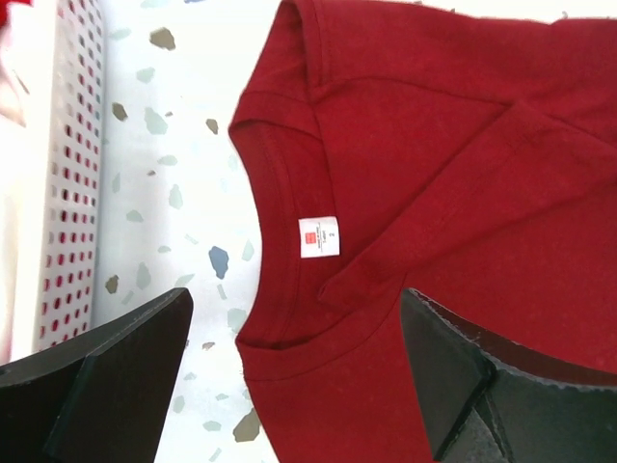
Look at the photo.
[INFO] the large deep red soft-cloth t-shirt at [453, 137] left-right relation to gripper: right
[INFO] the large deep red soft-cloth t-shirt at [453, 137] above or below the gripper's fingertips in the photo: above
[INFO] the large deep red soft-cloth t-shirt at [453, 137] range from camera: 24.4 cm
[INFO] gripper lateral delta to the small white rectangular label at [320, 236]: 1.2 cm right
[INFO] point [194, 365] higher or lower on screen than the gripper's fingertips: lower
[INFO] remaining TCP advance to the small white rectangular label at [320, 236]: 8.0 cm
